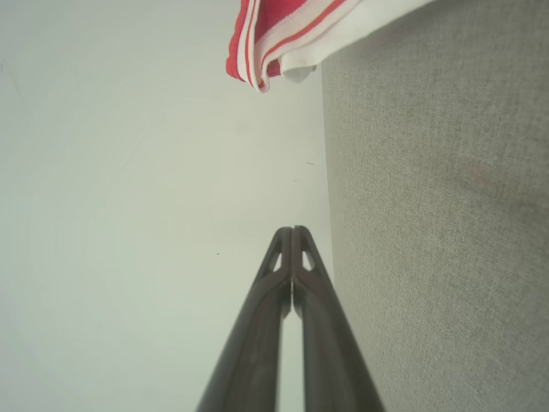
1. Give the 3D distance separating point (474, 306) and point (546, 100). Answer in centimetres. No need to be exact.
11
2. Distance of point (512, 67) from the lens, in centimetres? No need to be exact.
10
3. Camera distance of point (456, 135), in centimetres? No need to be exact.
14
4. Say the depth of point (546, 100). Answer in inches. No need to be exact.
4
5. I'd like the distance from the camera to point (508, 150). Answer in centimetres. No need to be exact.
11
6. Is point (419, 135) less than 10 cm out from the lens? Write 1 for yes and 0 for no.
0
